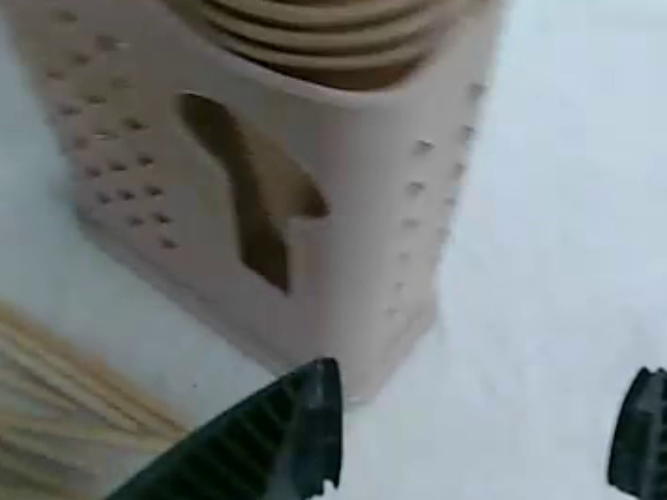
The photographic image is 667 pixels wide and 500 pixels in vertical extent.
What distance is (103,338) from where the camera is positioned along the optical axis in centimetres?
32.0

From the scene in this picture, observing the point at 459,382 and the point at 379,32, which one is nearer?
the point at 379,32

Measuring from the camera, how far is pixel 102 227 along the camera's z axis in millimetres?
321

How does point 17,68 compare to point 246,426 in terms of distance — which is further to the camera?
point 17,68

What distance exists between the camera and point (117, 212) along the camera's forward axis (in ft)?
0.978

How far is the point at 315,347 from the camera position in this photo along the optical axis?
0.277 metres

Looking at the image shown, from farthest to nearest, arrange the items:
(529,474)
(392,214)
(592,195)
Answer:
(592,195)
(529,474)
(392,214)

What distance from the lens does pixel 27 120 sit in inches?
14.82

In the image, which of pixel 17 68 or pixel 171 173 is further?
pixel 17 68

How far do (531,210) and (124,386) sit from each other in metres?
0.184

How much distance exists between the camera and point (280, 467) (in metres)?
0.112

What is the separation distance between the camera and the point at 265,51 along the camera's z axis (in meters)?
0.180

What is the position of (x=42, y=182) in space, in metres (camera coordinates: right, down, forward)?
(-0.119, -0.028, 0.359)

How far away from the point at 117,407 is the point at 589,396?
0.574ft

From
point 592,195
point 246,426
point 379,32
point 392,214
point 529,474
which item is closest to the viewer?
point 246,426

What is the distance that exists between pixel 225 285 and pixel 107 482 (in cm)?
7.8

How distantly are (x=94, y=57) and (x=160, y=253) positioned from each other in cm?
9.2

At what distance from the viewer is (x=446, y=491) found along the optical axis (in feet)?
0.963

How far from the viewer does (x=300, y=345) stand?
28.3cm

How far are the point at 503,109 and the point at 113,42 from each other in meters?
0.234

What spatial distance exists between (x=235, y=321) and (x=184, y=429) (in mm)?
42

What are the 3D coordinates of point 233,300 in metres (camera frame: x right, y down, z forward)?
(-0.034, 0.017, 0.291)

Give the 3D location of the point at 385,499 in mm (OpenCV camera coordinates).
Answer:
(18, 87, 291)
